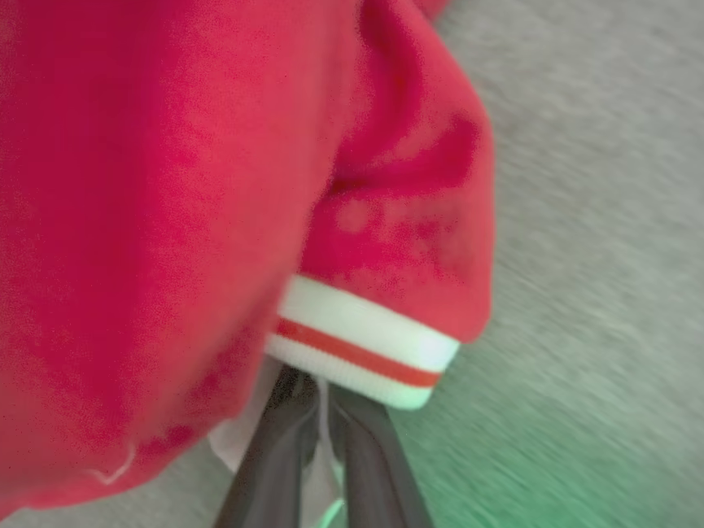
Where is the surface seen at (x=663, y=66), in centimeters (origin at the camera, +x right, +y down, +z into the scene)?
(6.8, -4.3, 9.3)

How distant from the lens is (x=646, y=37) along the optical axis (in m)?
0.094

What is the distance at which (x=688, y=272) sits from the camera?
88 mm

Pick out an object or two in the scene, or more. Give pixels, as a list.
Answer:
- striped band (364, 346)

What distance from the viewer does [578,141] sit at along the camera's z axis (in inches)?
3.61

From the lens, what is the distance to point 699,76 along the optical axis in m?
0.092

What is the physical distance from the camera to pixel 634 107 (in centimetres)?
9.3

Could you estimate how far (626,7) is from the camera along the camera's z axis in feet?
0.314

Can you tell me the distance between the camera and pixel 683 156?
3.58 inches

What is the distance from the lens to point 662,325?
0.289ft

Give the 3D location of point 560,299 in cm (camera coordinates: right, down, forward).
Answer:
(4.4, 0.8, 9.0)
